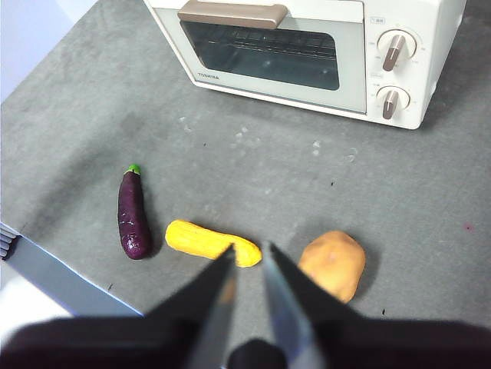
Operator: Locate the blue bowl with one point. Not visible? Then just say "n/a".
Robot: n/a
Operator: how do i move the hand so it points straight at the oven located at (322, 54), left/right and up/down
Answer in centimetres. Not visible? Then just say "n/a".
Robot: Right 8.3 cm, up 6.6 cm.
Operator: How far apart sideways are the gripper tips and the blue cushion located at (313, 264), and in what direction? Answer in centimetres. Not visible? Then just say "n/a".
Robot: n/a
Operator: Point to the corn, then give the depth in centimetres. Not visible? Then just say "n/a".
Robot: (203, 241), 43.1 cm
